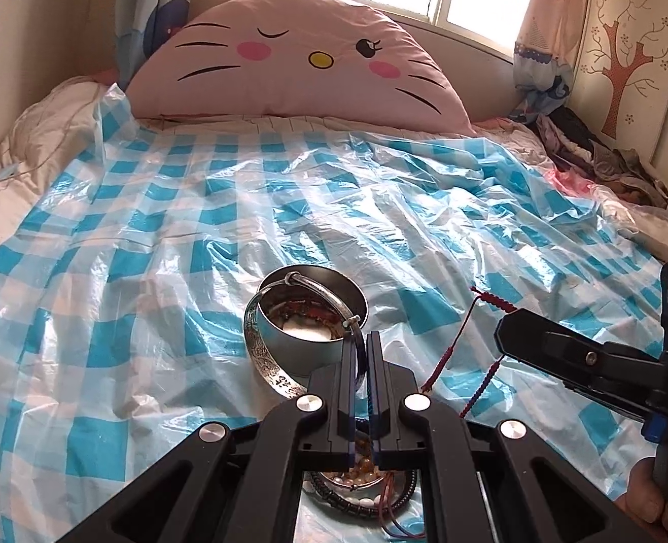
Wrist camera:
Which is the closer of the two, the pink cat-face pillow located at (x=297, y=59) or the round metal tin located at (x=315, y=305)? The nearer one is the round metal tin.
